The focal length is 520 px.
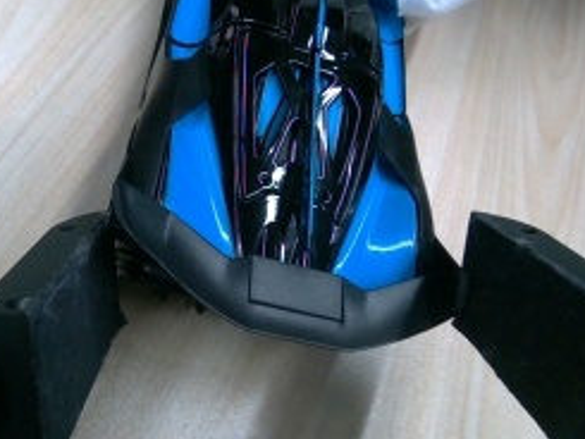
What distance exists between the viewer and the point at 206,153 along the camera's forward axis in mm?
98

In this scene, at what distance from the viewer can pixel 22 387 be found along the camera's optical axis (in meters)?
0.061

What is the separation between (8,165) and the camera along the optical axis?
0.360ft

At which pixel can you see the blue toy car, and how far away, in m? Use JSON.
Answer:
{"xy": [292, 125], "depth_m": 0.104}

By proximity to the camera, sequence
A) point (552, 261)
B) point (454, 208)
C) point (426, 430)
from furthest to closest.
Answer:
point (454, 208), point (426, 430), point (552, 261)

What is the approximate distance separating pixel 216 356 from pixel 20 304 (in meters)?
0.057

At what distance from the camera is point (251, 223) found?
0.310 feet

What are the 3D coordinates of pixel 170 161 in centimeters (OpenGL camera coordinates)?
(-2.1, 1.0, -8.9)

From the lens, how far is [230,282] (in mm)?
87

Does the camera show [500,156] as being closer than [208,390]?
No

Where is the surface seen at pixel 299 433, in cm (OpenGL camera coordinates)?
(0.1, -4.5, -11.0)

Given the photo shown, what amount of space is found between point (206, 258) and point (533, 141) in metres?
0.142

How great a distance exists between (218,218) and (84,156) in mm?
46

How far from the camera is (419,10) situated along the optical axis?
5.53 inches

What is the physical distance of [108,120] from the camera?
0.409 ft

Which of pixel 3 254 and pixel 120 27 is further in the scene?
pixel 120 27

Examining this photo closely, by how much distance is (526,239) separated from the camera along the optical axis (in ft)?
0.270

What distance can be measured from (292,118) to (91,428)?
0.235 ft
